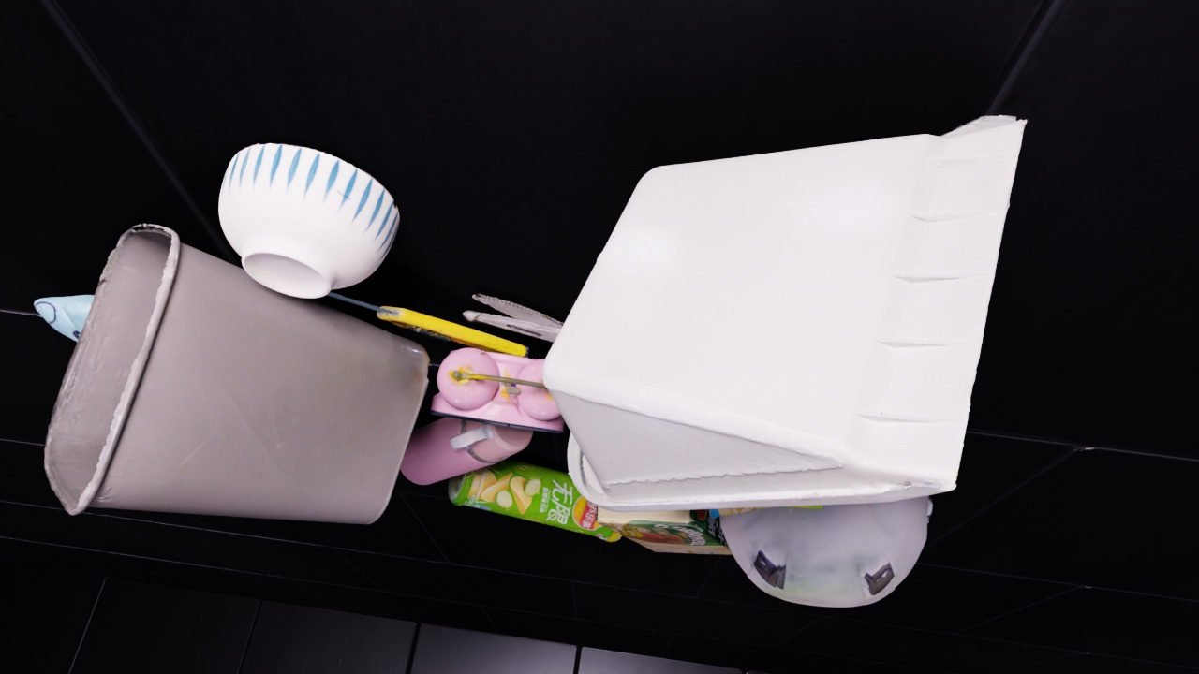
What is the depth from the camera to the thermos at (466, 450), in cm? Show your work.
Opposite edges: (401, 472), (531, 430)
Actual size across the line of sight ≈ 14.5 cm
Apparent size = √((531 − 401)² + (472 − 430)²) = 137 px
Focal length ≈ 860 px
Depth = focal length × actual size / apparent size = 860 × 14.5 / 137 = 91.0 cm
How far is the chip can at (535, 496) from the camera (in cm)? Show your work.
Opposite edges: (448, 492), (621, 535)
Actual size across the line of sight ≈ 21.9 cm
Apparent size = √((621 − 448)² + (535 − 492)²) = 178 px
Depth = focal length × actual size / apparent size = 860 × 21.9 / 178 = 105.8 cm
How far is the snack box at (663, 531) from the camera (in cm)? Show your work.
Opposite edges: (597, 521), (718, 525)
Actual size across the line of sight ≈ 14.5 cm
Apparent size = √((718 − 597)² + (525 − 521)²) = 121 px
Depth = focal length × actual size / apparent size = 860 × 14.5 / 121 = 103.1 cm
